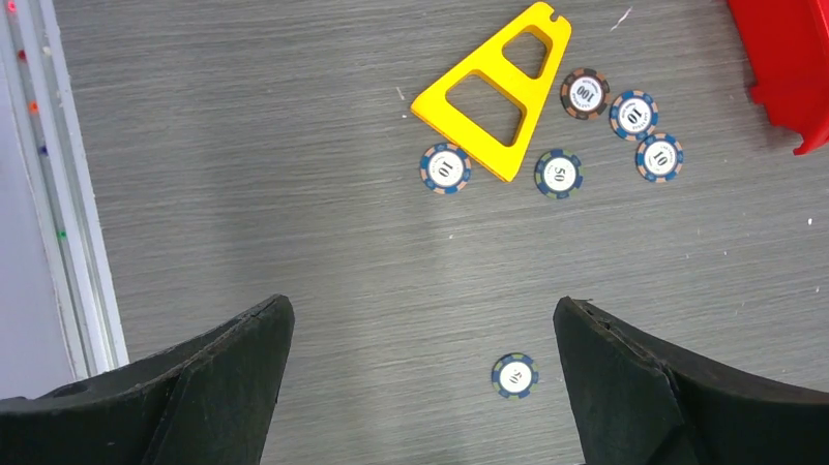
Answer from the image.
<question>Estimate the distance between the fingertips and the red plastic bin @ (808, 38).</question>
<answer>About 340 millimetres straight-line.</answer>
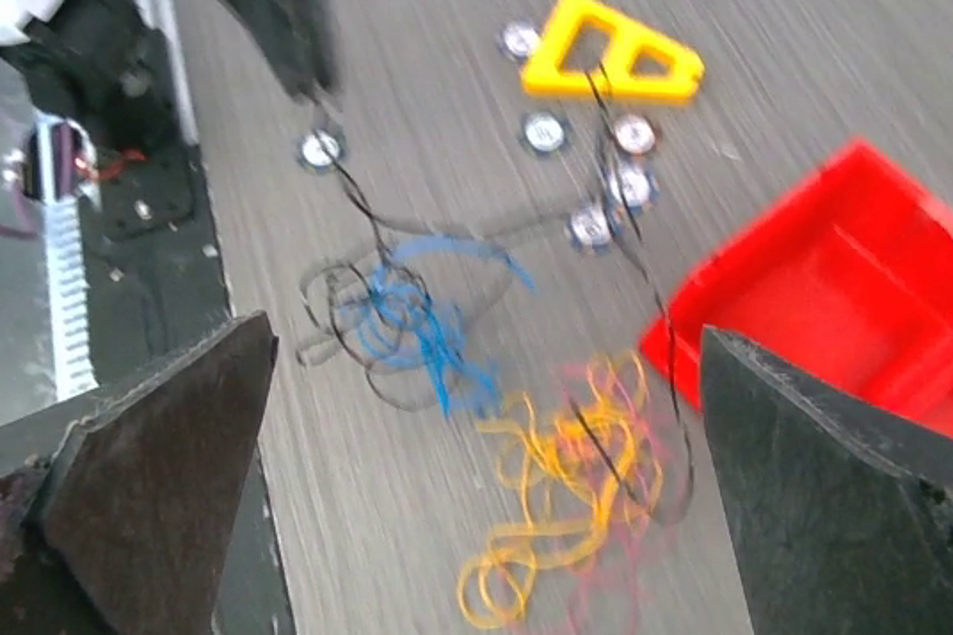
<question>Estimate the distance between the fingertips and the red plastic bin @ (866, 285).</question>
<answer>About 433 millimetres straight-line.</answer>
